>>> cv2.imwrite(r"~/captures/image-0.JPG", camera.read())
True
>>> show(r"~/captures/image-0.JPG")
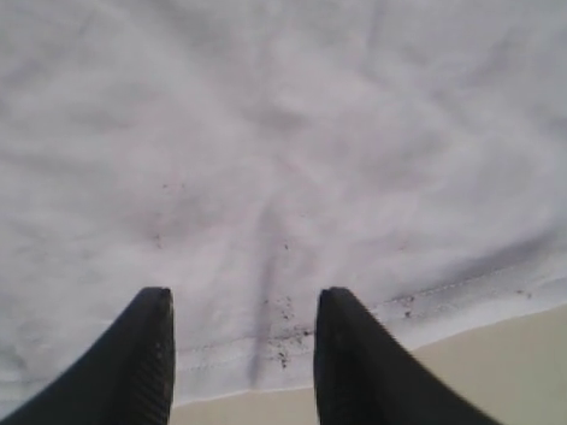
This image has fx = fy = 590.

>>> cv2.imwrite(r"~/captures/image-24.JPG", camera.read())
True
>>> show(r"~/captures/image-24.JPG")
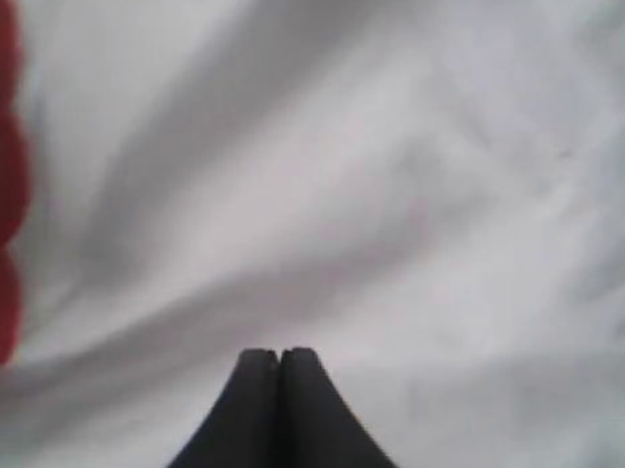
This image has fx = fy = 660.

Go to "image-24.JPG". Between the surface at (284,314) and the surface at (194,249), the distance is 0.033m.
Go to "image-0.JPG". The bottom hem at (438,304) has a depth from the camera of 0.231m.
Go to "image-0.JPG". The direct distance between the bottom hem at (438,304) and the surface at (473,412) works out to 0.155m.
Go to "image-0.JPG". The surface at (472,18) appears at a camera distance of 0.211m.
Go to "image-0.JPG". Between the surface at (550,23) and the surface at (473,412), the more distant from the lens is the surface at (550,23).
